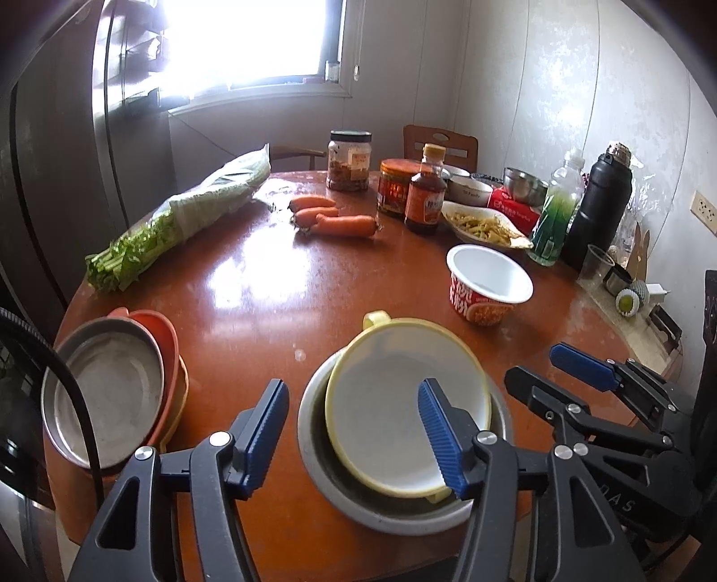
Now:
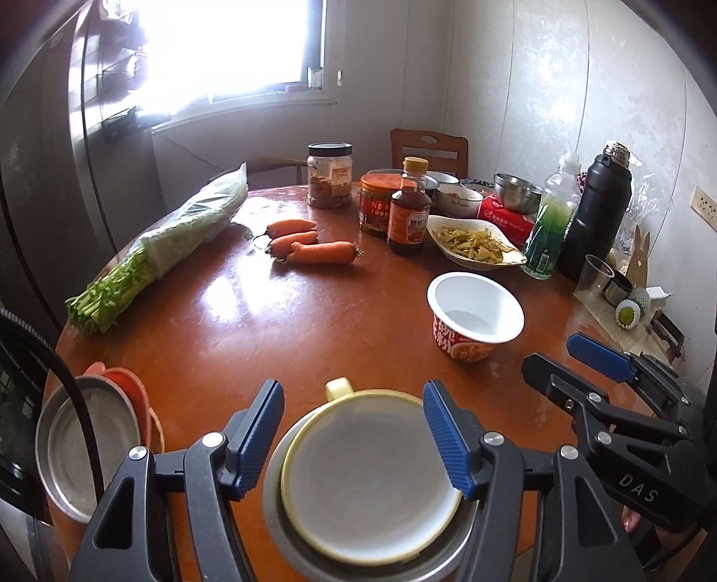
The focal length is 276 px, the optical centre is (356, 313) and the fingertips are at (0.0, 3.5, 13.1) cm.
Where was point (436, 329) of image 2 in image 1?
[453, 293]
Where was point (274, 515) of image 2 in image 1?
[309, 443]
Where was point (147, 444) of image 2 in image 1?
[169, 398]
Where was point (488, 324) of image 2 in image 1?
[500, 291]
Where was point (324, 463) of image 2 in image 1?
[359, 397]
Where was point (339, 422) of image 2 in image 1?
[374, 357]
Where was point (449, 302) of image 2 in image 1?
[465, 269]
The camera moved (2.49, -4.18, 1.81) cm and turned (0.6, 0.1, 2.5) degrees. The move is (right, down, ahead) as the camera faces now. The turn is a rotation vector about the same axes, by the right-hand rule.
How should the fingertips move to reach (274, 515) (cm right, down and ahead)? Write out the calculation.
Same point in image 1: (309, 443)
Lens distortion: too large to triangulate
Depth ≈ 12.7 cm
Right of the camera ≈ -4.9 cm
Down from the camera ≈ 12.1 cm
Offset = (right, down, depth) - fingertips = (-4.9, 12.1, 12.7) - (0.0, 3.5, 13.1) = (-4.9, 8.6, -0.4) cm
Between the fingers? no
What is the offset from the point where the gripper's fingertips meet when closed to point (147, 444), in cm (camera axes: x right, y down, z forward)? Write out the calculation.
Same point in image 1: (169, 398)
Lens distortion: too large to triangulate
Depth ≈ 14.2 cm
Right of the camera ≈ -15.4 cm
Down from the camera ≈ 9.7 cm
Offset = (right, down, depth) - fingertips = (-15.4, 9.7, 14.2) - (0.0, 3.5, 13.1) = (-15.4, 6.2, 1.1) cm
Between the fingers? no
